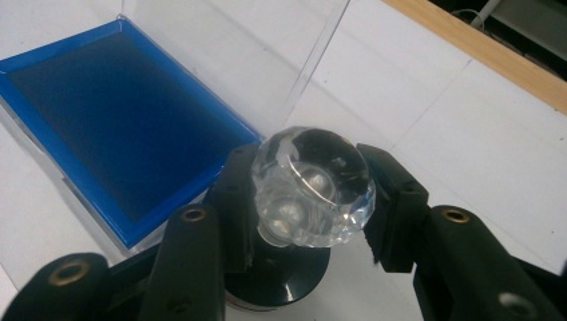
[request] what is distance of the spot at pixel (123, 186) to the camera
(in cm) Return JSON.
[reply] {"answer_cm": 13}
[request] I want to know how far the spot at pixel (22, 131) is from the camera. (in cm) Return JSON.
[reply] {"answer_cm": 16}
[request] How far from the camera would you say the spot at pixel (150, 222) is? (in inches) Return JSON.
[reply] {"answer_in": 5}
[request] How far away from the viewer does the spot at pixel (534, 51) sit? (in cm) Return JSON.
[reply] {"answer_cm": 133}
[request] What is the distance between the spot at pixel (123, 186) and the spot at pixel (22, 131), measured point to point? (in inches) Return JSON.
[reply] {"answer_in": 3}
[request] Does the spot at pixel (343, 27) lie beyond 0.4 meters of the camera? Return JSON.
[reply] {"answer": false}
